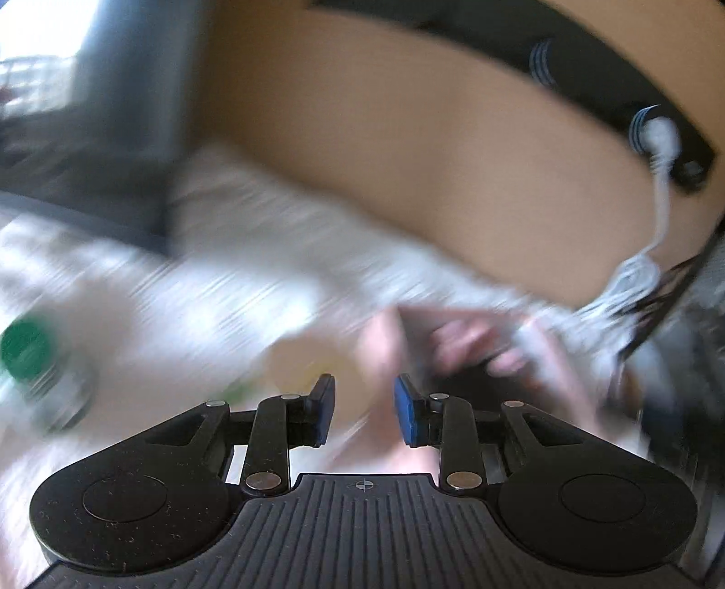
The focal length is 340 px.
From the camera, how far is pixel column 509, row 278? 37.5 cm
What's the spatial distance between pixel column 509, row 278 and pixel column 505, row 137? 16.9 cm
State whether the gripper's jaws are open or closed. Open
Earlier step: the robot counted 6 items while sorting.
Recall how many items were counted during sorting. 6 items
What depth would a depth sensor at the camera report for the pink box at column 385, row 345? 28.4 cm
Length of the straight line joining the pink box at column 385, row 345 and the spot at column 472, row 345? 9.2 cm
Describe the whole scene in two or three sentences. A black two-fingered gripper is in the foreground above a pale, patterned surface, with a pink open box holding dark and pink items beyond it. A clear container with a green lid stands on the left. Behind them is a plain tan surface with a dark strip, where a white cable is plugged in.
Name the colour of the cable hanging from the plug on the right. White
